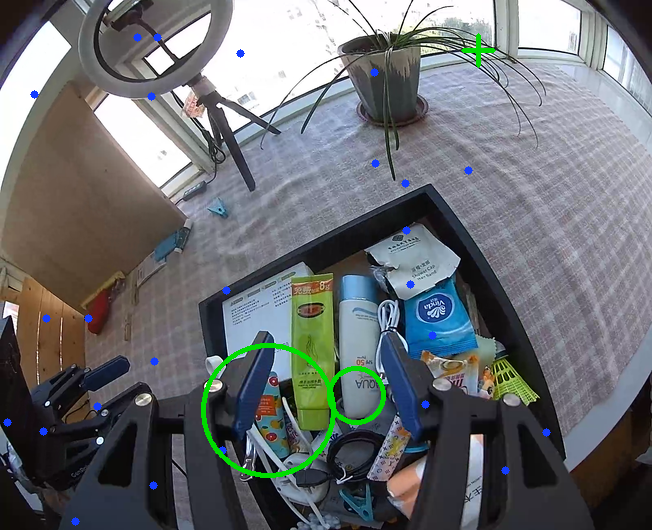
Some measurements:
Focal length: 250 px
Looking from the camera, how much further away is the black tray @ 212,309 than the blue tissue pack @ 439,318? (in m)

0.081

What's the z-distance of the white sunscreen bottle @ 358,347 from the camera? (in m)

0.214

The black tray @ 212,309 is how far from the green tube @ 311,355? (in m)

0.148

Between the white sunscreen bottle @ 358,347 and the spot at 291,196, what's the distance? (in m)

0.250

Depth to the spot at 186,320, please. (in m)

0.346

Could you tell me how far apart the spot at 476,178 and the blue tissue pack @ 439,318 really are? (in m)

0.214

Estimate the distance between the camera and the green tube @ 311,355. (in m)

0.214

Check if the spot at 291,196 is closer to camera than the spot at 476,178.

no

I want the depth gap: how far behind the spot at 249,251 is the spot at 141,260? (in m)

0.099

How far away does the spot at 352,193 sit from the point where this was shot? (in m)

0.331

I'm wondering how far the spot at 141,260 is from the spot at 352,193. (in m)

0.473

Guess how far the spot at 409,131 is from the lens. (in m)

0.344

